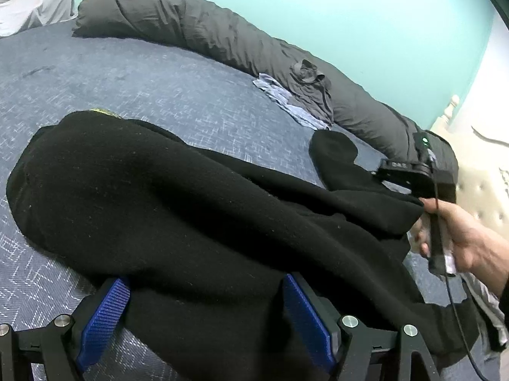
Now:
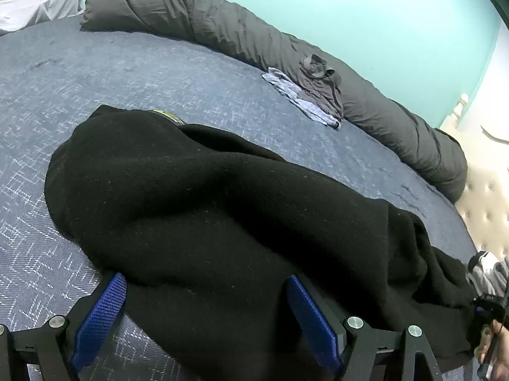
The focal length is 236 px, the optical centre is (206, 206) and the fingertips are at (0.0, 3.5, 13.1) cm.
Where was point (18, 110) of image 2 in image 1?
[12, 120]
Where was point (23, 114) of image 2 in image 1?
[17, 125]
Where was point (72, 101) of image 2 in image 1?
[65, 110]
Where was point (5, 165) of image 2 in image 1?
[1, 177]
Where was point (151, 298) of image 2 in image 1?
[149, 306]
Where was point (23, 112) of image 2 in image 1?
[16, 122]
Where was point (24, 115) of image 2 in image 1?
[18, 126]
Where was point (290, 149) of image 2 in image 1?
[280, 157]
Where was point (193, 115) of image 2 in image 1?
[184, 125]
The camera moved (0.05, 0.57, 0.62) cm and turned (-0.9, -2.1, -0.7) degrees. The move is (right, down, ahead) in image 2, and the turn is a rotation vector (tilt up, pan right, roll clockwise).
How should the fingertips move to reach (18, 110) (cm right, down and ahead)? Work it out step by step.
In image 1: (12, 120)
Lens distortion: too large to triangulate
Depth by eye ≈ 18.6 cm
Right of the camera ≈ -21.3 cm
Down from the camera ≈ -10.9 cm
From the fingertips = (right, down, depth) − fingertips = (-21.3, -10.9, 18.6) − (0.0, 3.5, 13.1) = (-21.3, -14.4, 5.5) cm
Would the fingertips close on that exact spot? no
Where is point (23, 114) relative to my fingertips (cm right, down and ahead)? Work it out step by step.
In image 1: (17, 125)
Lens distortion: too large to triangulate
Depth by eye ≈ 18.4 cm
Right of the camera ≈ -19.9 cm
Down from the camera ≈ -10.1 cm
From the fingertips = (right, down, depth) − fingertips = (-19.9, -10.1, 18.4) − (0.0, 3.5, 13.1) = (-19.9, -13.6, 5.3) cm
Would the fingertips close on that exact spot? no
